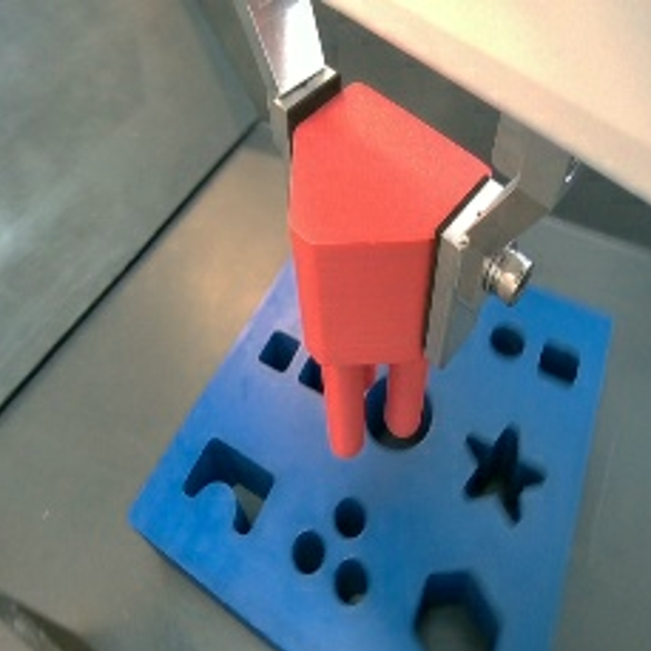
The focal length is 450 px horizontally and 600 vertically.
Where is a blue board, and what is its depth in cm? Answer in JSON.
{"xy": [419, 581], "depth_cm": 22.5}
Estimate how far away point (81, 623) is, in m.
0.280
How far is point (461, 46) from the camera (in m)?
0.074
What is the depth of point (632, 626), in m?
0.251
